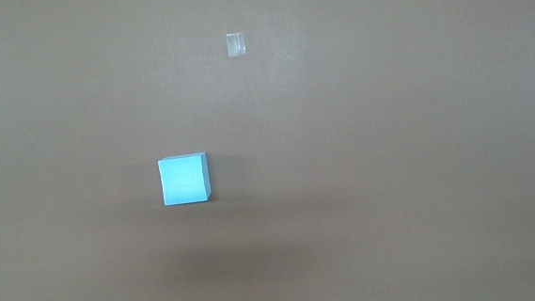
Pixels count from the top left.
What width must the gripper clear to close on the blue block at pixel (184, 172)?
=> 2.5 in.
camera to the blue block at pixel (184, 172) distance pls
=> 19.0 in.
